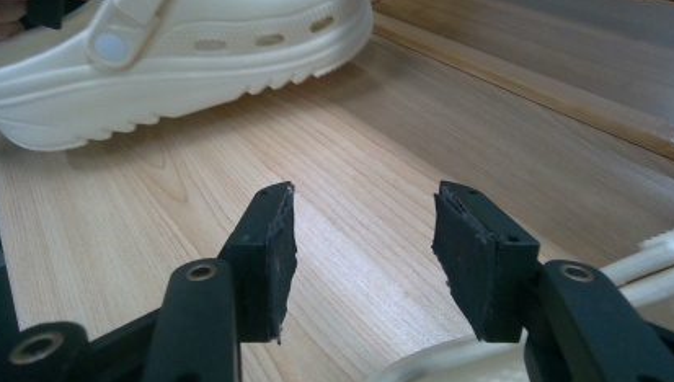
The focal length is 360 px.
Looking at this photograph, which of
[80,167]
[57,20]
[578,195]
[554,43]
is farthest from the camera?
[554,43]

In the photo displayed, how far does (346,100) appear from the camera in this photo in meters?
0.27

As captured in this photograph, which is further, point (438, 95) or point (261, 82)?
point (438, 95)

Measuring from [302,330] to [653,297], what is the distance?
12.8 cm

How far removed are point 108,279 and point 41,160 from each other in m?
0.14

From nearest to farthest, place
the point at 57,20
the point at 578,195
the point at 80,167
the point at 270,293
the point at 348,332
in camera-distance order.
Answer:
the point at 270,293
the point at 348,332
the point at 578,195
the point at 57,20
the point at 80,167

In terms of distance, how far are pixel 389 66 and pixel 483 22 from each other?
10.8cm

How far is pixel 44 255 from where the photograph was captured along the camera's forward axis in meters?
0.21

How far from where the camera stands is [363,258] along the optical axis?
0.611ft

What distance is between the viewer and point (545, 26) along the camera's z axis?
1.020 feet

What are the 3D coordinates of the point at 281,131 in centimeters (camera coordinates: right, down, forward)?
(-4.0, -4.3, 25.8)

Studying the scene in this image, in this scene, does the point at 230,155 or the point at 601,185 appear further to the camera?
the point at 230,155

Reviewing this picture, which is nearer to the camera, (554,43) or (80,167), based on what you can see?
(80,167)

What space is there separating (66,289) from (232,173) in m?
0.11

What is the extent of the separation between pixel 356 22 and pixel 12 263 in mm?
261

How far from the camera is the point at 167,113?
0.23 m

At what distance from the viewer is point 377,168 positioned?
0.742 feet

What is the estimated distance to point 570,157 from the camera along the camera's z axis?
0.22 meters

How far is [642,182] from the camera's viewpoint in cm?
20.1

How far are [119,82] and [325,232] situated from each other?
5.92 inches

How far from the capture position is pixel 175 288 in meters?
0.06

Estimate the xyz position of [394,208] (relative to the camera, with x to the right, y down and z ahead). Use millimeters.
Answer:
(33, 10, 205)

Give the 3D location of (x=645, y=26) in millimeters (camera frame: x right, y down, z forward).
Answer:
(259, -138, 297)
